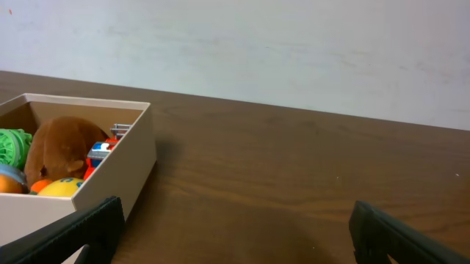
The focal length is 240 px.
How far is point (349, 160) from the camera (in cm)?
42.4
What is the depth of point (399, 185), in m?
0.375
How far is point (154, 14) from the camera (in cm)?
54.3
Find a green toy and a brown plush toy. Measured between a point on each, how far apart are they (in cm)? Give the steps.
Green toy: pixel (15, 139), depth: about 27.6 cm
Brown plush toy: pixel (67, 135), depth: about 28.8 cm
Offset in the image plane: about 5.3 cm
Depth offset = 28.8 - 27.6 = 1.2 cm
Straight-line distance = sqrt(offset in the image plane^2 + depth offset^2) = sqrt(5.3^2 + 1.2^2) = 5.4 cm
